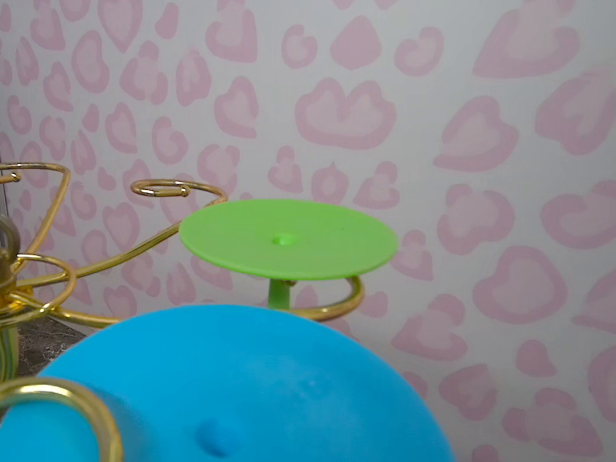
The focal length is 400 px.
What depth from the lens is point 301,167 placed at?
1.544ft

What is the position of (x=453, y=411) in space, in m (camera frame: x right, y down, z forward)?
(0.155, 0.190, 0.476)

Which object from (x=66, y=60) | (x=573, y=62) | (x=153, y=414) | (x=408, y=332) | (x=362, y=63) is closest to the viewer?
(x=153, y=414)

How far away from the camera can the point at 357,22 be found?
0.43 m

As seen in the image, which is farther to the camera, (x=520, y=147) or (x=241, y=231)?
(x=520, y=147)

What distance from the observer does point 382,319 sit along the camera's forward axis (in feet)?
1.57

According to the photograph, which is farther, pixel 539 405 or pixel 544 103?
pixel 539 405

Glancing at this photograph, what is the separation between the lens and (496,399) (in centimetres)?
46.1

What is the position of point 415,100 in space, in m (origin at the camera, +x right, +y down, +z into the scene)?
(0.095, -0.113, 0.426)

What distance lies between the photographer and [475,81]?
0.41 m

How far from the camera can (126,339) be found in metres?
0.08

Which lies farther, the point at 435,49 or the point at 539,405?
the point at 539,405

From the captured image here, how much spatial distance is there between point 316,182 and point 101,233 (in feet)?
1.17

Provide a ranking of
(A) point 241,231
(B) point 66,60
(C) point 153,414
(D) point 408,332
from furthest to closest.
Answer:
(B) point 66,60
(D) point 408,332
(A) point 241,231
(C) point 153,414

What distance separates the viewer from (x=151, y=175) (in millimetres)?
532

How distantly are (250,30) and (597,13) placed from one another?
293 mm

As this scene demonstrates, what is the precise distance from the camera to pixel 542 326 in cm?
43.4

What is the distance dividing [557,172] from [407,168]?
0.12 metres

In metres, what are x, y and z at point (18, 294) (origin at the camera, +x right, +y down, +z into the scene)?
(-0.103, 0.021, 0.122)

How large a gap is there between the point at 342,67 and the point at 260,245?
35.0 centimetres

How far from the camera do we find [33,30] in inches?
21.14

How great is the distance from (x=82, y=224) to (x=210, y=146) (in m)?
0.27

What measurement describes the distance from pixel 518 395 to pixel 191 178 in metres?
0.43
